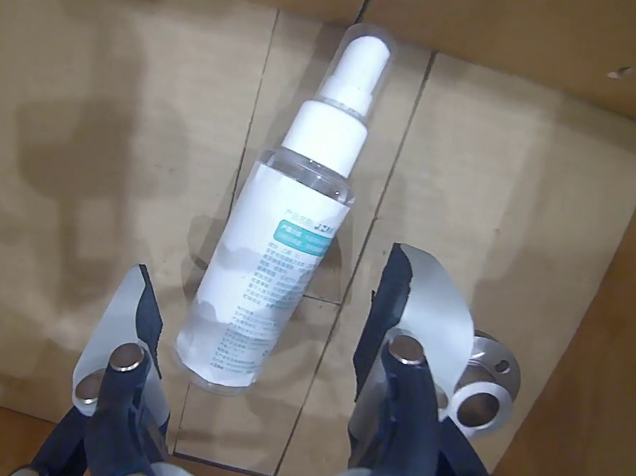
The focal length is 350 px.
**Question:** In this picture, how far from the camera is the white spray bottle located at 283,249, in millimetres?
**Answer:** roughly 115 millimetres

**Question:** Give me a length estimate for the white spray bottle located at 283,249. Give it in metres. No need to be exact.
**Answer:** roughly 0.14 metres

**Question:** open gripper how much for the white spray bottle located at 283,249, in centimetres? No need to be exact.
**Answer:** roughly 4 centimetres

